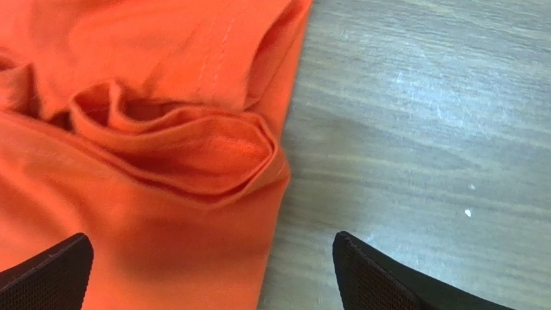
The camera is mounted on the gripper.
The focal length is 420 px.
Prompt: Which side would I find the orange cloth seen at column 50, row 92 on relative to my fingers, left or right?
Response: Left.

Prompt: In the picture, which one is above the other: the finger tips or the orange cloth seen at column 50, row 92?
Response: The orange cloth seen at column 50, row 92.

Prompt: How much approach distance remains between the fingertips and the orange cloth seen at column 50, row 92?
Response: 0.062 m.

